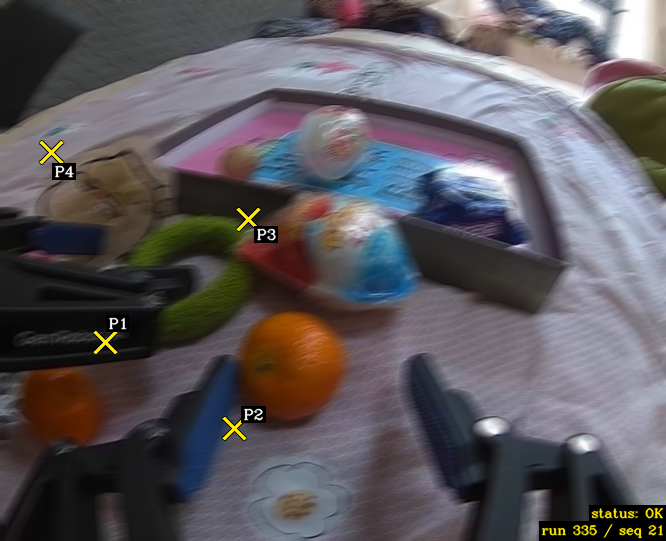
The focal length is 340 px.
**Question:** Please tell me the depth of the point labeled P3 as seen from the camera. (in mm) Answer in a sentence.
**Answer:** Its depth is about 201 mm.

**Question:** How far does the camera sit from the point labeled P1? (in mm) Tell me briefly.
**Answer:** About 82 mm from the camera.

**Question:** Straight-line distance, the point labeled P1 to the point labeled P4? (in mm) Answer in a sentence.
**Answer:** The distance is about 403 mm.

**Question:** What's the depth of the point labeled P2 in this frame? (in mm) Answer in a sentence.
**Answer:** The depth is 114 mm.

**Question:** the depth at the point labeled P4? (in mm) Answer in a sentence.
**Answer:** That's 299 mm.

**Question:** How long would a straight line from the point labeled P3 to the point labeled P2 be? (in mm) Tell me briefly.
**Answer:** approx 127 mm

